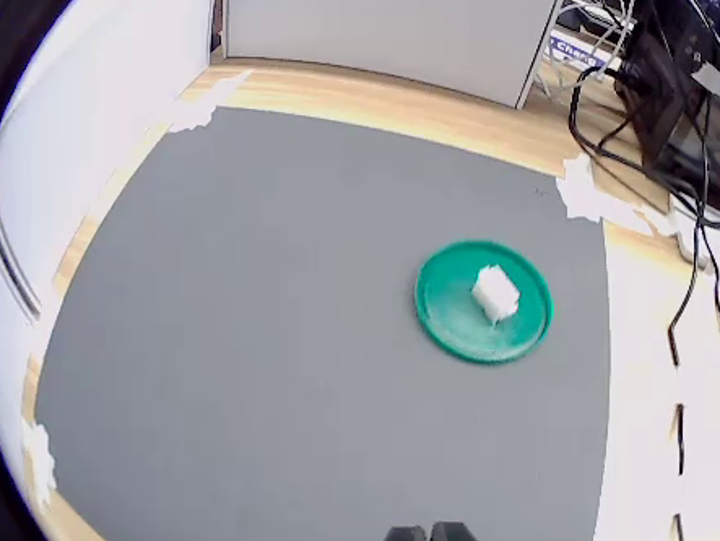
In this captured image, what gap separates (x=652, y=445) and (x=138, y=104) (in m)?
0.502

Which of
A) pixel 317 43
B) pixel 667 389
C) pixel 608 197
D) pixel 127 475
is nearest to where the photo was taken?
pixel 127 475

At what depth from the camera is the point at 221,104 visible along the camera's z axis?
15.36 inches

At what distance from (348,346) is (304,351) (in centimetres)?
2.5

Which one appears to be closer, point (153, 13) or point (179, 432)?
point (179, 432)

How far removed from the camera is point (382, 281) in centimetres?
28.3

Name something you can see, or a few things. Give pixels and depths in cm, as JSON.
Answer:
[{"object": "small white terminal", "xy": [494, 293], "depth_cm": 26.3}, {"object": "round green lid", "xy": [454, 322], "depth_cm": 26.6}]

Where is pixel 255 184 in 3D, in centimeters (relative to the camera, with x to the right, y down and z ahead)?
(-7.9, -6.4, 32.7)

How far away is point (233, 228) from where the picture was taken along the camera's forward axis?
11.90 inches

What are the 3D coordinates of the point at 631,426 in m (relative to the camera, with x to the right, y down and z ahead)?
(0.167, 0.099, 0.229)

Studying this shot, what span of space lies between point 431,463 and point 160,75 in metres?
0.403

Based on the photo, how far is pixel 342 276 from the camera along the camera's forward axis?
28.4 cm

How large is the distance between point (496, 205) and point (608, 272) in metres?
0.099

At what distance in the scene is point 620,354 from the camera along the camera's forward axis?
0.854 feet

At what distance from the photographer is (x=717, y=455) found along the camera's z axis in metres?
0.207

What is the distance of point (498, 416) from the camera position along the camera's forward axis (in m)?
0.235

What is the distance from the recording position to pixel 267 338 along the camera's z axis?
0.256 meters

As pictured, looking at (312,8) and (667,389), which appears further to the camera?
(312,8)
